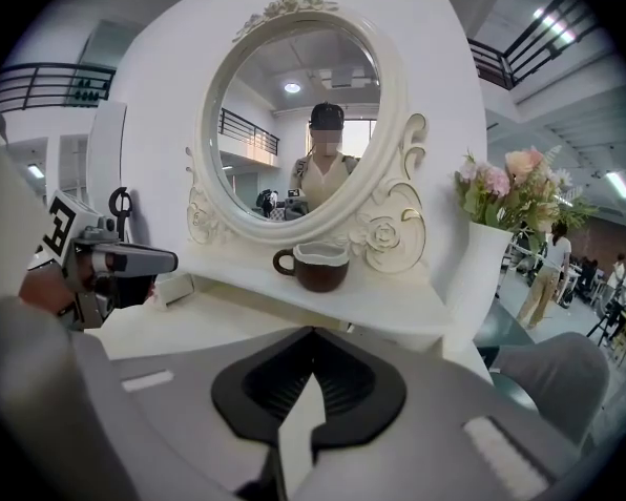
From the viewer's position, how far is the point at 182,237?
1.593ft

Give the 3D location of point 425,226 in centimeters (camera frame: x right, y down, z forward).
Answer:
(20.5, -4.4, 24.9)

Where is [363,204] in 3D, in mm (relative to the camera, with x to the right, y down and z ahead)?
(96, -87, 283)

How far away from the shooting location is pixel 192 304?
33.5 cm

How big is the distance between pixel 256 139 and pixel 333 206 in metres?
5.439

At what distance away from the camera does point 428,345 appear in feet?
0.631

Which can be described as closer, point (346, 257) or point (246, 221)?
point (346, 257)

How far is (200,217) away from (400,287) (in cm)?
55.0

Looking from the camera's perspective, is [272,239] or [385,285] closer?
[385,285]

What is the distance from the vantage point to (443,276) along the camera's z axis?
271 millimetres

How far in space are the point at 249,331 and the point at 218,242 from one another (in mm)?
286

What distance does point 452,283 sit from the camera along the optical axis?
0.241 meters

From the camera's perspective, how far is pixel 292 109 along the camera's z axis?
3897 millimetres

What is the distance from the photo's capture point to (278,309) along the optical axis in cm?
35.2

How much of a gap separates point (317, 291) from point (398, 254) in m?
0.170

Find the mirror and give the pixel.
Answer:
[291,127]

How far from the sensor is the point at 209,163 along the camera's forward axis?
36.8cm

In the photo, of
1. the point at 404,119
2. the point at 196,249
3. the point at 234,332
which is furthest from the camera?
the point at 196,249
